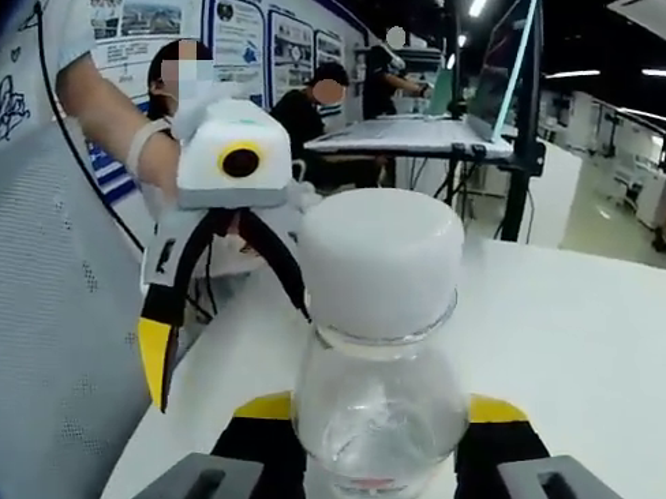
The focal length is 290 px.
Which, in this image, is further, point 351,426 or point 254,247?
point 254,247

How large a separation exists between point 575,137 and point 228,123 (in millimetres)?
5537

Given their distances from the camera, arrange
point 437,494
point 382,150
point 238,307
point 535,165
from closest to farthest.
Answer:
1. point 437,494
2. point 238,307
3. point 382,150
4. point 535,165

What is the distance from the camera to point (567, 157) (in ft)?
3.99

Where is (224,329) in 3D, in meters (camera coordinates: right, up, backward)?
(-0.111, -0.077, -0.269)

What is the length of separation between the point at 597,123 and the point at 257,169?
18.483 feet

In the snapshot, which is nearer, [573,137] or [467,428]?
[467,428]

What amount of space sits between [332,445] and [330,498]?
11.6 cm

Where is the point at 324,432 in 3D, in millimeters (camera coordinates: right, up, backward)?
(-4, -49, -67)

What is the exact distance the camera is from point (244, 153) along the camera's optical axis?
0.16 m

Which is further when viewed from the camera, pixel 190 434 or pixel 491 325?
pixel 491 325

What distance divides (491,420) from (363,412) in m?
0.04

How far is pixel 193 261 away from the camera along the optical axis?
170 mm

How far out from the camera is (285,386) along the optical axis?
20.9cm

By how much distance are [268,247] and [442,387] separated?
15.9 centimetres

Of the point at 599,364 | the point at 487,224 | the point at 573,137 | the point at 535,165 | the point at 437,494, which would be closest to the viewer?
the point at 437,494

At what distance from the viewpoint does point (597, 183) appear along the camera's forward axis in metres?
2.91

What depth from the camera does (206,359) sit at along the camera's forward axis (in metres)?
0.24

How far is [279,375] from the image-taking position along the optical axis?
21.8 centimetres

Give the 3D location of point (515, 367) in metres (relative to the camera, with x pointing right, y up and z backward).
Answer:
(0.151, -0.099, -0.193)

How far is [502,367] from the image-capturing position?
7.74 inches

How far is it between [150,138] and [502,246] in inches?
17.94

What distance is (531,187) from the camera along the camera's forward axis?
1403 mm
